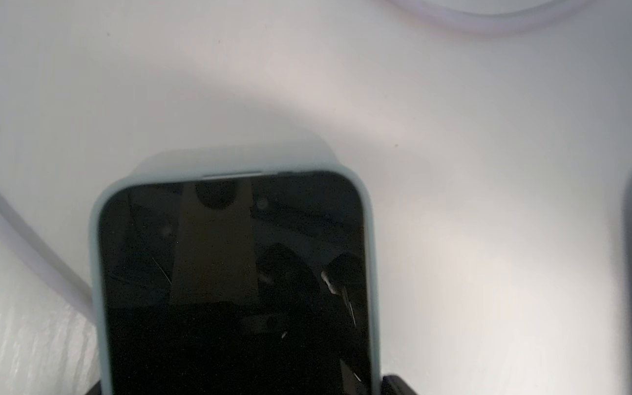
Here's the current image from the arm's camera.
Find the distance between the spot at (501, 329) and the camera. 0.112 meters.
Measure the spot at (410, 169) to the spot at (400, 359), straight line. 0.052 meters.
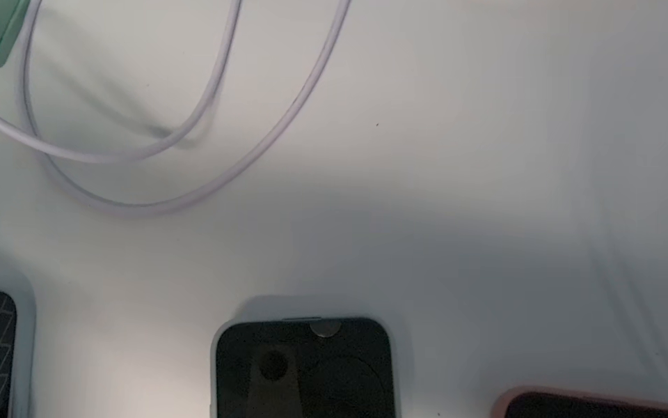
Find the distance between the spot at (283, 193) and the camera. 0.217 meters.
Measure the spot at (430, 86) to the spot at (379, 336), straight line. 0.110 meters.
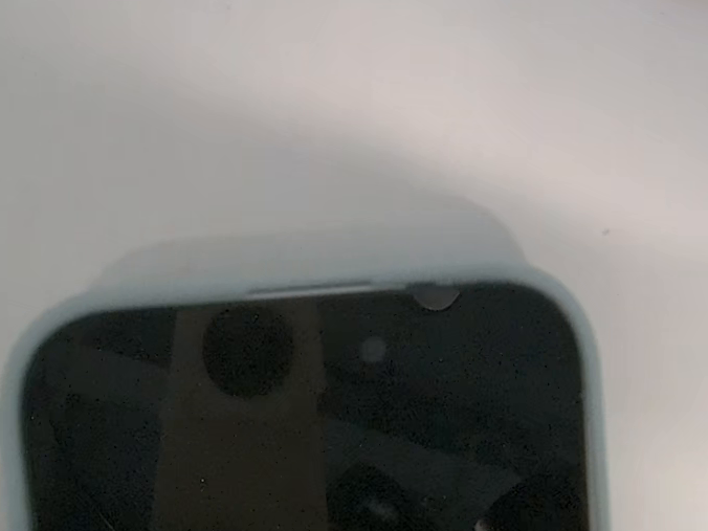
Find the distance between the spot at (214, 47) and the camera. 0.094 meters.
Measure the spot at (214, 47) to the spot at (423, 9), straight line. 0.028 meters.
